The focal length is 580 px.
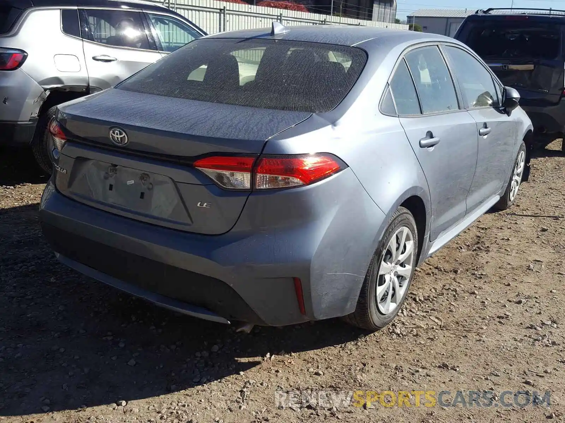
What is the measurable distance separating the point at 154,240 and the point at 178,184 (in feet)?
0.93

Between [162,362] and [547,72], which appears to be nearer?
[162,362]

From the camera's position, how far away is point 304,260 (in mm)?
2537

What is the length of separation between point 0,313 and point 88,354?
27.9 inches

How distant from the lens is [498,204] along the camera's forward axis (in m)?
5.67

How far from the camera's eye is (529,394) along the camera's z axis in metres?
2.85

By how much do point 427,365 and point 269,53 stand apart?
6.40ft

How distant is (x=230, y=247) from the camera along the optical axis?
2523 mm

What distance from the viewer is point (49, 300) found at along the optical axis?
350 centimetres

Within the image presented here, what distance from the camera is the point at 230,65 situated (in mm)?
3371

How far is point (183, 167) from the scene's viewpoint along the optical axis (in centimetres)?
255

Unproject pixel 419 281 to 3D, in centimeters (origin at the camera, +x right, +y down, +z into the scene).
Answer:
(96, 49, 410)

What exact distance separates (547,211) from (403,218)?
3.35 metres

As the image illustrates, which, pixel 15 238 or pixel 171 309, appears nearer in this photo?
pixel 171 309

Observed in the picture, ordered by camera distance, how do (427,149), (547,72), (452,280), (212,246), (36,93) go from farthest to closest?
1. (547,72)
2. (36,93)
3. (452,280)
4. (427,149)
5. (212,246)

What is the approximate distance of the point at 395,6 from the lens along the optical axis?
47.1 metres

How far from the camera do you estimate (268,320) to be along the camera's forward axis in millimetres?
2660

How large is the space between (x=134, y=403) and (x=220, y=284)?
687mm

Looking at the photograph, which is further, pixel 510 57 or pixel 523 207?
pixel 510 57

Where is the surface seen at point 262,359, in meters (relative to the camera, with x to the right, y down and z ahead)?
(-0.11, 0.77, 3.05)

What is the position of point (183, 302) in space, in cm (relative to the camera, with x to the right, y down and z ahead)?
(-46, 42, 270)

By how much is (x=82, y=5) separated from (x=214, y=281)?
4360 millimetres

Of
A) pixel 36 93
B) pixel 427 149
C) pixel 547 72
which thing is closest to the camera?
pixel 427 149
